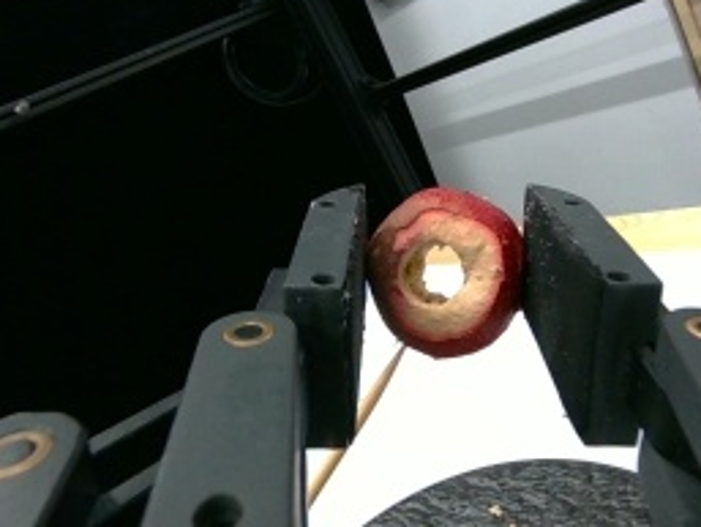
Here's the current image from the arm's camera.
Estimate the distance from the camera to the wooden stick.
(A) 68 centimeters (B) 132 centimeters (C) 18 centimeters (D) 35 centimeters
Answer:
(D)
